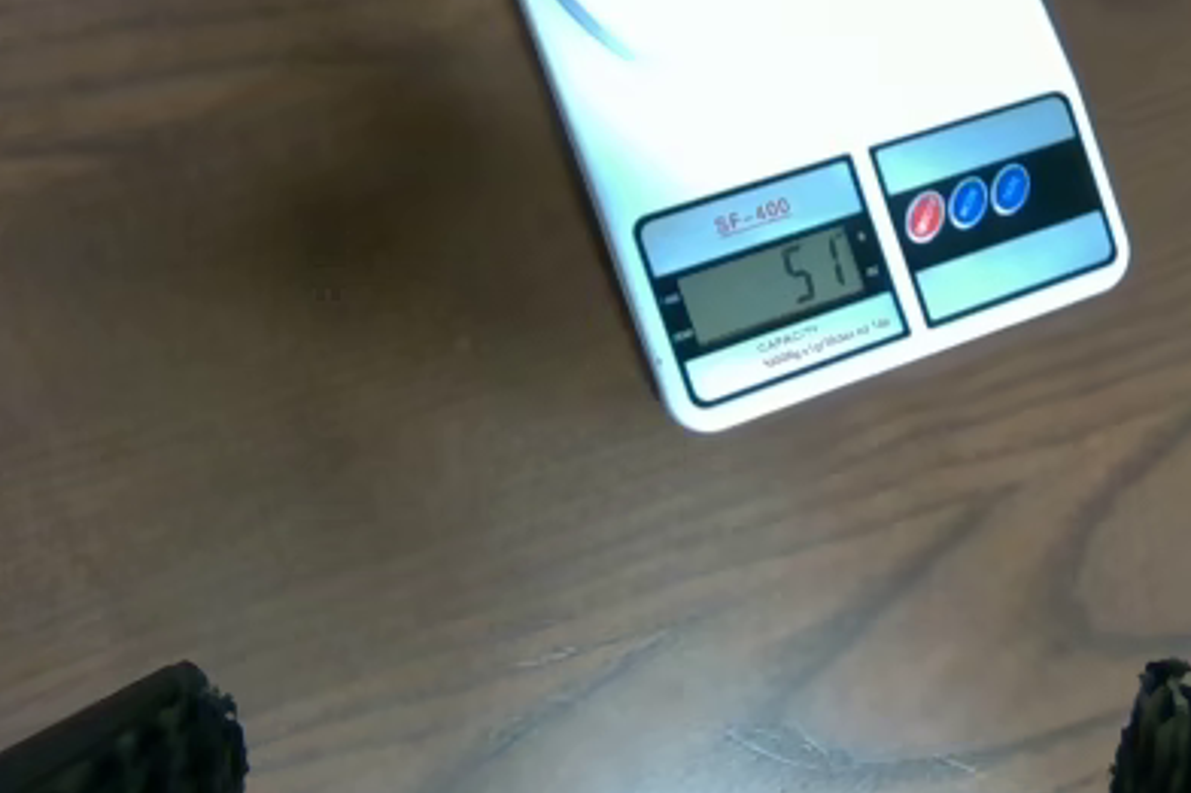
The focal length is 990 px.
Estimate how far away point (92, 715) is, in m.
0.081
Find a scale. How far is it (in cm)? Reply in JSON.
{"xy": [827, 126], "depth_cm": 28.2}
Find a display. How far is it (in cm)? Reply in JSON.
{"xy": [794, 278], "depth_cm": 28.0}
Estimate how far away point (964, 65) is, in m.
0.293
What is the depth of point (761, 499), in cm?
28.5
